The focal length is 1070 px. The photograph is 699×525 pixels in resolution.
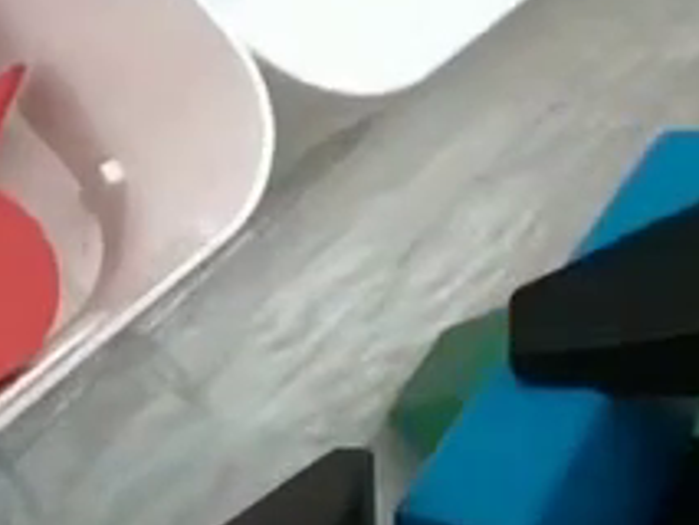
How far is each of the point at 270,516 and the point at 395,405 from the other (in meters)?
0.170

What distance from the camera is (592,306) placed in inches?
4.25

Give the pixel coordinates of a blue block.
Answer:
(549,506)

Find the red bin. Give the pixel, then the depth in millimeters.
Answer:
(182, 109), 189 millimeters

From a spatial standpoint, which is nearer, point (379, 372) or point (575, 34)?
point (379, 372)

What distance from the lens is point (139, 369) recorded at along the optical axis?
0.234m

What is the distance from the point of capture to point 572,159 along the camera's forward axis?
29.6cm

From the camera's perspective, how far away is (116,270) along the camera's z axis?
22.0 centimetres

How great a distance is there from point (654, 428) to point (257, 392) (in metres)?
0.141

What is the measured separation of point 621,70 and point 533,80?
0.107ft

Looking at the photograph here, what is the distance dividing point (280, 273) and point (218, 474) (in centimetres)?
4.9

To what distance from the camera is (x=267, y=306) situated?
24.9 cm

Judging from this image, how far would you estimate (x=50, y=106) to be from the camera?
22.2 centimetres

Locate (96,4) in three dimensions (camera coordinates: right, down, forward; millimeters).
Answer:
(-43, -44, 188)

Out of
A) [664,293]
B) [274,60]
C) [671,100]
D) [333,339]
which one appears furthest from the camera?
[671,100]

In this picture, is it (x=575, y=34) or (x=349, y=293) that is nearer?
(x=349, y=293)

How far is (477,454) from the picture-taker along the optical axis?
0.347ft

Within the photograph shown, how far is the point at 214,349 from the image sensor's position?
0.793ft

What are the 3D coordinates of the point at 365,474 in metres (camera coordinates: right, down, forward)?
(0.002, 0.020, 0.100)
